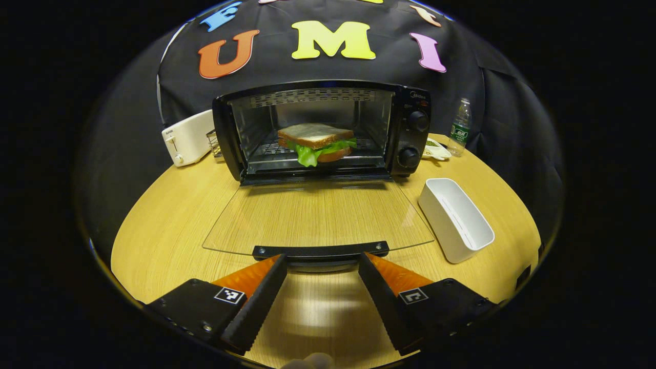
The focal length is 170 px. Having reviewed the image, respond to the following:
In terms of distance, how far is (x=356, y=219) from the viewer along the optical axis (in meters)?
0.23

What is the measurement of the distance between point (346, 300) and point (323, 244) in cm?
8.5

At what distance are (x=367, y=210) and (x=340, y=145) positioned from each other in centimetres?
12.0

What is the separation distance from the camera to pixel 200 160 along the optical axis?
40.1 cm

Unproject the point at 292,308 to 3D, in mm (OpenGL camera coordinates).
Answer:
(-35, -141, -122)

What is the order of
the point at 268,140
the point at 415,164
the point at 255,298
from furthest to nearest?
the point at 268,140 > the point at 415,164 > the point at 255,298

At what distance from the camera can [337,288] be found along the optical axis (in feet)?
0.47

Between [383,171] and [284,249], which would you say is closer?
[284,249]

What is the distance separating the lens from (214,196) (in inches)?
10.70

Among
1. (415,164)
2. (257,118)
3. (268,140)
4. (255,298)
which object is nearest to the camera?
(255,298)

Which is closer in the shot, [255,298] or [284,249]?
[255,298]

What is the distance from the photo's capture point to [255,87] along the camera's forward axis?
0.17 meters

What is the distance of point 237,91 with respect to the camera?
0.17 metres

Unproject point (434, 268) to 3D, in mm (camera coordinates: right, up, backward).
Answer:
(137, -116, -149)

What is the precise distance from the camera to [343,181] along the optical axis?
27.7 centimetres

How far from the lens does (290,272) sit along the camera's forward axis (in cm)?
16.0

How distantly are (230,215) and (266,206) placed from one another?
2.61 inches

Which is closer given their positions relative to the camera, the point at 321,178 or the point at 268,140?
the point at 321,178

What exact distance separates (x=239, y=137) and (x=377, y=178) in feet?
0.80

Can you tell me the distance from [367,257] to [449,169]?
1.176 ft

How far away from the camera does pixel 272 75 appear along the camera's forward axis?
0.46 m

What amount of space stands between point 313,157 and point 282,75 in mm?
514

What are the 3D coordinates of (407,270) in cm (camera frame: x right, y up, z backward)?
(6.3, -7.2, -9.9)
